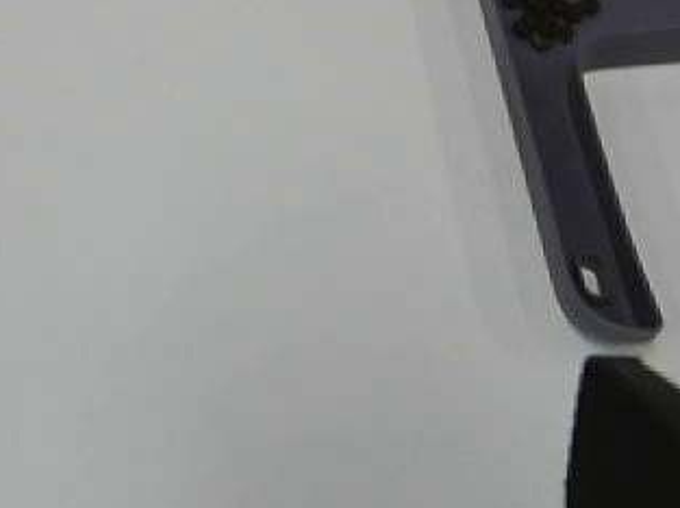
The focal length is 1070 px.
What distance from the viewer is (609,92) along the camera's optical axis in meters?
0.476

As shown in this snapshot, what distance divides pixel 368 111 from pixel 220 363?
0.135m

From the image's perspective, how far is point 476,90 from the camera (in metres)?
0.475

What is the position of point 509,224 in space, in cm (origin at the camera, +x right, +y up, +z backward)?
(6.8, 1.2, -43.7)

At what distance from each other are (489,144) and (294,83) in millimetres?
90

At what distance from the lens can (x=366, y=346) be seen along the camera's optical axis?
408mm

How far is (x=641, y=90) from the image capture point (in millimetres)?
476

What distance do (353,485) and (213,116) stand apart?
0.174 meters

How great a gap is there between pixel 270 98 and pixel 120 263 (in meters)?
0.103

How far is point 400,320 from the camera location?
16.28 inches

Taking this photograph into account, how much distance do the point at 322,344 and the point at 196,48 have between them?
0.530ft

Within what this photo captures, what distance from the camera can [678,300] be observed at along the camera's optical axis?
1.379 ft

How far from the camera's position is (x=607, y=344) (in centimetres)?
41.0

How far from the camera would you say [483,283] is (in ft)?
1.386

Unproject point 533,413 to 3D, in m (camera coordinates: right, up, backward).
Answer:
(0.068, -0.056, -0.395)

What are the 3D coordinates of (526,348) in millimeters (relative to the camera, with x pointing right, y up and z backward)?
(69, -34, -408)

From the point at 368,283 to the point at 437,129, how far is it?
0.083m

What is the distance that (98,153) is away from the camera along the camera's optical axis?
45.3cm
